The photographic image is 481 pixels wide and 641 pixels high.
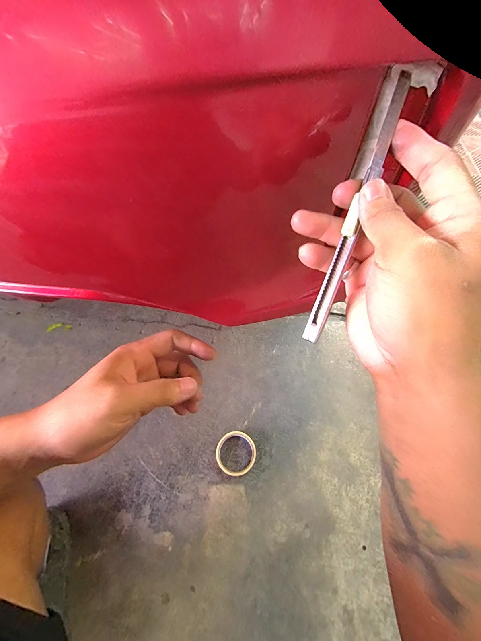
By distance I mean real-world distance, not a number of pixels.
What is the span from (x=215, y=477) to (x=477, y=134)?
2.263 meters

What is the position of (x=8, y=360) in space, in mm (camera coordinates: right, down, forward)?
(-673, 117, 760)

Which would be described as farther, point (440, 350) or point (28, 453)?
point (28, 453)

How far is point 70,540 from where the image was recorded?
0.539 meters

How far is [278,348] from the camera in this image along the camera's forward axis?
772 mm

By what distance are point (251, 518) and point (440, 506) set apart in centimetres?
52.1

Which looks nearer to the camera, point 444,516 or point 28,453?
point 444,516

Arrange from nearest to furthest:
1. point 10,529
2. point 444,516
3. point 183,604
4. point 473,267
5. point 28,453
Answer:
point 473,267 < point 444,516 < point 28,453 < point 10,529 < point 183,604

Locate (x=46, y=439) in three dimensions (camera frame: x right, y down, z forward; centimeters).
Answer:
(-14.4, 8.8, 19.5)

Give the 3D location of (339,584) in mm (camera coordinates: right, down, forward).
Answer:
(191, 511, 506)

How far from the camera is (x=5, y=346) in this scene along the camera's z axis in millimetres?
771

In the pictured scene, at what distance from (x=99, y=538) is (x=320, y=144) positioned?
774mm

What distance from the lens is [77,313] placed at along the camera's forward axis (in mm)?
857

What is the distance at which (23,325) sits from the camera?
0.828 meters

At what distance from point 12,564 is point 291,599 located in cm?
47.9

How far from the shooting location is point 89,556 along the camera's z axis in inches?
20.84

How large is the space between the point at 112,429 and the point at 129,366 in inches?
2.10

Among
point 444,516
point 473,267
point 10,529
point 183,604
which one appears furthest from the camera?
point 183,604

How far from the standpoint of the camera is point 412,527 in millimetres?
168

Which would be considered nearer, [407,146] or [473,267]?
[473,267]

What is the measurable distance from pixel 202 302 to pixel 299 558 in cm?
55.9

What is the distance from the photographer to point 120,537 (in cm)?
54.5

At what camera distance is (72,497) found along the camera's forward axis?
1.893ft
